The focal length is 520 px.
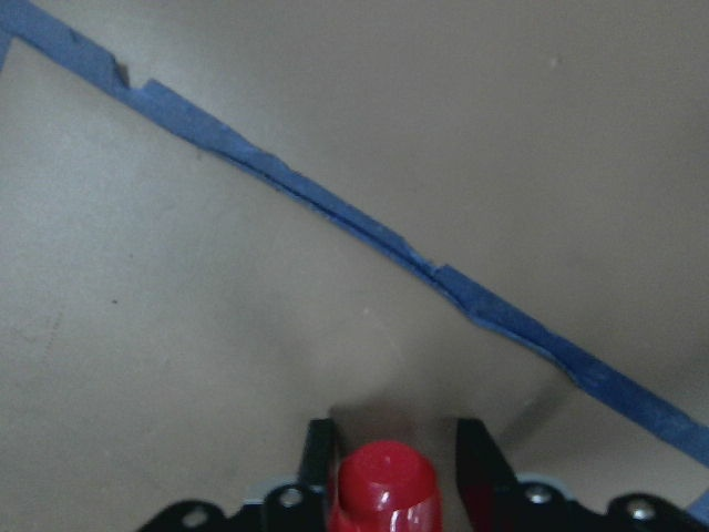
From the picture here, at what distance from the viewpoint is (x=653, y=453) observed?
0.145 m

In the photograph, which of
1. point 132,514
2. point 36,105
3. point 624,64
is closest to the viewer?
point 624,64

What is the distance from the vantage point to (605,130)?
0.398 feet

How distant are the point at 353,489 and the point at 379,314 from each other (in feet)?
0.151

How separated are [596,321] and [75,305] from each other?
148 mm

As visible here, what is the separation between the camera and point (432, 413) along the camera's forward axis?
0.492 feet

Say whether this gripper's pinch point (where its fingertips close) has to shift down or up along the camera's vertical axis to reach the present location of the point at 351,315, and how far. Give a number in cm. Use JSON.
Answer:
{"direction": "up", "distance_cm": 4.4}

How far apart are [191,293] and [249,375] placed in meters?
0.030

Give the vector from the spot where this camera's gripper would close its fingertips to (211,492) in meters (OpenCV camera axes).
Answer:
(-0.060, 0.017, 0.009)

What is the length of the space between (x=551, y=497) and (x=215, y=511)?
71 millimetres

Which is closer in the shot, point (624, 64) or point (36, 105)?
point (624, 64)

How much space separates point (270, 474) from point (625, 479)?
106mm

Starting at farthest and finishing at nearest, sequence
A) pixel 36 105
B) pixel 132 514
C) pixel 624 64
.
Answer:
pixel 132 514 > pixel 36 105 > pixel 624 64

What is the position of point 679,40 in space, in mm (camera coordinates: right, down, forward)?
(72, -50, 114)

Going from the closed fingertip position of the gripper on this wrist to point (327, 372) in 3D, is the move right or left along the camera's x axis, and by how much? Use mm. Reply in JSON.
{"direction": "left", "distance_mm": 20}

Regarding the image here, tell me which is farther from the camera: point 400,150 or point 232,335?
point 232,335

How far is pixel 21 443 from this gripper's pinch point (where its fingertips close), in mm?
126

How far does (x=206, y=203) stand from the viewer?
139mm

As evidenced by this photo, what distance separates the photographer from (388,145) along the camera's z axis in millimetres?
129

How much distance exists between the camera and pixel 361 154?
0.427 ft

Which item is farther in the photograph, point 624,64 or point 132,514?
point 132,514

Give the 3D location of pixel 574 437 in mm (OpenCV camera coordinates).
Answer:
(62, 49, 147)

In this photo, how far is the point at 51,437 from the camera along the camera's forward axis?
6.73 inches

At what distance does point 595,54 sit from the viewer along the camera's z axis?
117 millimetres

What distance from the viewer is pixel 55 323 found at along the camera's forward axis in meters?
0.157

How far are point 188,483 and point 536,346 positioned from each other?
4.69 inches

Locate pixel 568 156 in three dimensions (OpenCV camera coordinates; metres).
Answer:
(0.051, -0.026, 0.124)
